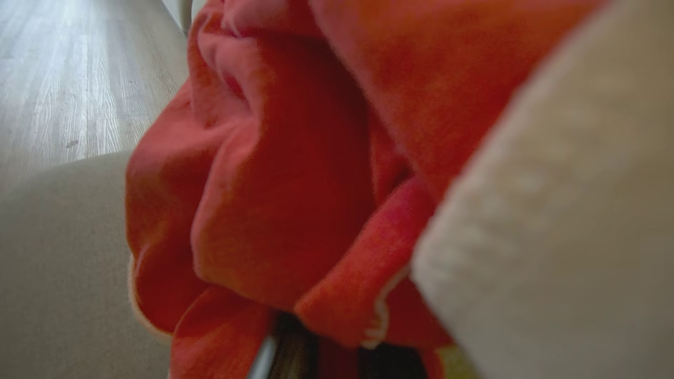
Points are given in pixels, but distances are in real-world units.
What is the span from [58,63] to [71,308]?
1441 millimetres

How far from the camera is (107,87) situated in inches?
37.28

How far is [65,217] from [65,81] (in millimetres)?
1175

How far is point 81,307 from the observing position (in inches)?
6.14

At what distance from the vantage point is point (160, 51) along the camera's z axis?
1.235 metres

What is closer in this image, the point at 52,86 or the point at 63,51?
the point at 52,86

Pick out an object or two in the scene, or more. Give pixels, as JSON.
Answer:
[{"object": "clothing", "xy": [284, 185]}]

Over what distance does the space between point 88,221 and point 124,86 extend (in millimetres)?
1076

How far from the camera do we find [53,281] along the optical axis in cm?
16.6

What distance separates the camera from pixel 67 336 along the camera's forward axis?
14.5cm

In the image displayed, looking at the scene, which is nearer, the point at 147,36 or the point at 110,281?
the point at 110,281

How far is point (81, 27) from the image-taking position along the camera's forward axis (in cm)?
131.1

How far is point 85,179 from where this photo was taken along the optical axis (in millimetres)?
232

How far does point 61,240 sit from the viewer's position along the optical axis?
7.35 inches

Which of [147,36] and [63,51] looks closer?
[63,51]

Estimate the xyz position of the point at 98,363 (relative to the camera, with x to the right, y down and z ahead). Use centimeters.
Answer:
(-13.1, 9.6, 13.7)

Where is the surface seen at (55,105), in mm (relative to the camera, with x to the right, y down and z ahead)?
(-941, -282, 827)

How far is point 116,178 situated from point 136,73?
3.723 feet
